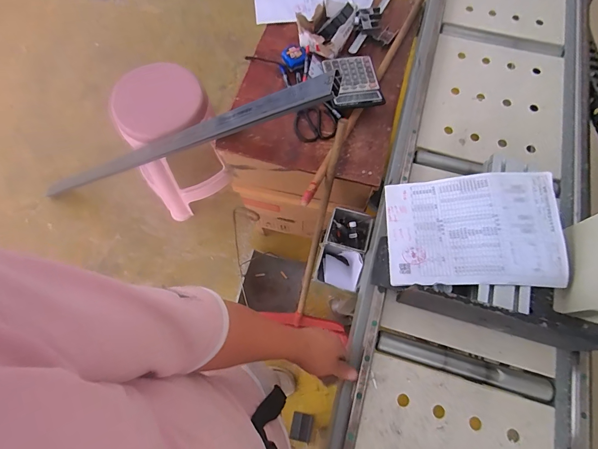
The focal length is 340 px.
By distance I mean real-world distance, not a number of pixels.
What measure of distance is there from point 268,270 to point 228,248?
0.20 metres

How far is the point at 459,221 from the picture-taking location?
2.012 ft

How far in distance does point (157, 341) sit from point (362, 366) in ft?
1.25

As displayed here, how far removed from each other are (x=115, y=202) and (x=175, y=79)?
648mm

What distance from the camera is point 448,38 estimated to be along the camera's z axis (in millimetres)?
855

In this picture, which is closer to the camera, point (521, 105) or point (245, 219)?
point (521, 105)

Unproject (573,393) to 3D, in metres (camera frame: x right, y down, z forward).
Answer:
(0.466, 0.286, 0.577)

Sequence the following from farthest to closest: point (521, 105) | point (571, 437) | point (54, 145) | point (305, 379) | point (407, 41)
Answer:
point (54, 145) → point (305, 379) → point (407, 41) → point (521, 105) → point (571, 437)

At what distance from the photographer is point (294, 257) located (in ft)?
4.91

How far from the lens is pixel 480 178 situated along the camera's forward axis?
63.4 centimetres

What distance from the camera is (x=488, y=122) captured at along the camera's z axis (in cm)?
77.8

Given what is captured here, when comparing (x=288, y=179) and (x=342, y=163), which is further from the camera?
(x=288, y=179)

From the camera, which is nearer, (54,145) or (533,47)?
(533,47)

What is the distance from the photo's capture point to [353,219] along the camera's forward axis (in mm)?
885

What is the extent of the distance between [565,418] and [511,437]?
0.10 metres

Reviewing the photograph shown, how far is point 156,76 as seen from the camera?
122.8 cm

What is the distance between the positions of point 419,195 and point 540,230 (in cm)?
20.7

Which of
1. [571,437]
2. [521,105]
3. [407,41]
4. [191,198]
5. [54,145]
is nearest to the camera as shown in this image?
[571,437]

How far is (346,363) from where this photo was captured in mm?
577

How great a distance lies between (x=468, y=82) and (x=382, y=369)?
0.68 meters

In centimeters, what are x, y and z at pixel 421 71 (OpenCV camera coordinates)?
(30.1, -37.5, 83.4)

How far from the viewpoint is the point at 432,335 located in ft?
2.08

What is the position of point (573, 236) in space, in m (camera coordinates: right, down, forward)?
(0.477, 0.021, 0.590)
